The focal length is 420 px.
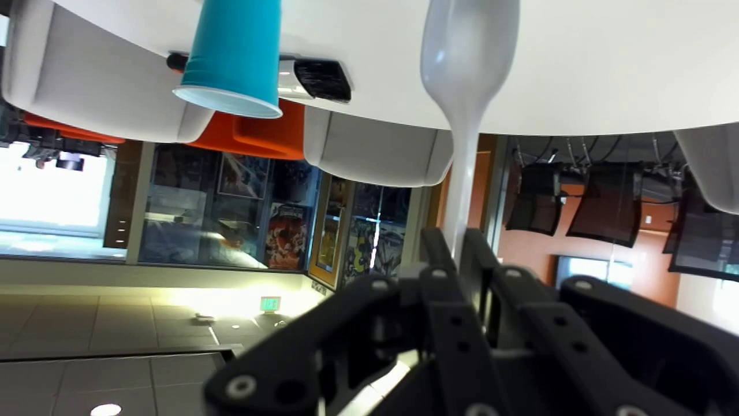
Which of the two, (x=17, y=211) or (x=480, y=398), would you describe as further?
(x=17, y=211)

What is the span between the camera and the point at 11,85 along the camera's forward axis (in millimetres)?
1097

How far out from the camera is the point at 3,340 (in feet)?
12.46

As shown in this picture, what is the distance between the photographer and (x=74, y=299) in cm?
505.1

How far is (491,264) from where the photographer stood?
0.447 feet

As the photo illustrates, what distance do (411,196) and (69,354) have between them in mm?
3537

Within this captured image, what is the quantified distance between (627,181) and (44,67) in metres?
3.11

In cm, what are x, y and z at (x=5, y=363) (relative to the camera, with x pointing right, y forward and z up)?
(-297.6, 343.9, -125.3)

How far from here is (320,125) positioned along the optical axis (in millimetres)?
1477

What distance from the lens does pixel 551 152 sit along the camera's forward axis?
11.577 ft

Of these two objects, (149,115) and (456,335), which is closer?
(456,335)

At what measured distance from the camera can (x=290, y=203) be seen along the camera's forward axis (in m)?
6.45

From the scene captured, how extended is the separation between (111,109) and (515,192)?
3.14 meters

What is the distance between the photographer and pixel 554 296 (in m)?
0.12

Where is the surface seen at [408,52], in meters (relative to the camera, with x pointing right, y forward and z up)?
(0.043, 0.513, 0.189)

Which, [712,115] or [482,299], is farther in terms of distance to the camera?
[712,115]

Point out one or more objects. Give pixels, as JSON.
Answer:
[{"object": "spoon", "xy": [465, 69]}]

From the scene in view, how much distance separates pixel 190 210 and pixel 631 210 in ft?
17.20
